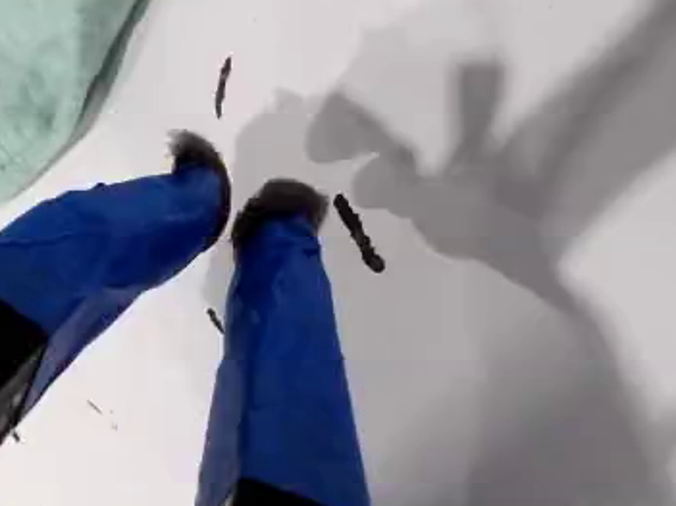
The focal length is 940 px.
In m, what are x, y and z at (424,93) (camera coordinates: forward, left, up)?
(0.168, -0.015, 0.028)

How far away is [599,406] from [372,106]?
0.214 feet

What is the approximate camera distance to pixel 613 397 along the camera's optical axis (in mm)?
165

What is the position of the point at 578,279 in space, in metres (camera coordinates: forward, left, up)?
(0.163, -0.040, -0.005)

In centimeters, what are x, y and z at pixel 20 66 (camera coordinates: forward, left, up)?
(19.6, 6.7, 3.9)

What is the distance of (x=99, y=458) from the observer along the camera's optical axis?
0.734 feet

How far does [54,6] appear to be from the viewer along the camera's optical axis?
18.4cm

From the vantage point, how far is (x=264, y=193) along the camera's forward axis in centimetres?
18.6

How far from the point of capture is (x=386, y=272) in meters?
0.178

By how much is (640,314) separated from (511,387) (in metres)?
0.026

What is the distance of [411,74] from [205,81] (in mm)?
43

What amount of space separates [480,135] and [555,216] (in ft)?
0.061

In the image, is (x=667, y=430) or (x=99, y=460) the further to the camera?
(x=99, y=460)

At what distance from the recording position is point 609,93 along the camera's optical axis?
155 millimetres

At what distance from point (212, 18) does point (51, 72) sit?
3.6 centimetres

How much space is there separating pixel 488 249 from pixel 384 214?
20 mm

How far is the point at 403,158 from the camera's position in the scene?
0.173 m

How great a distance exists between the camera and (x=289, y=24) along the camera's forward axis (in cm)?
17.7

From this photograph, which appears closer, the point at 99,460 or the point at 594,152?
the point at 594,152

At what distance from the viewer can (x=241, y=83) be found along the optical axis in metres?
0.184
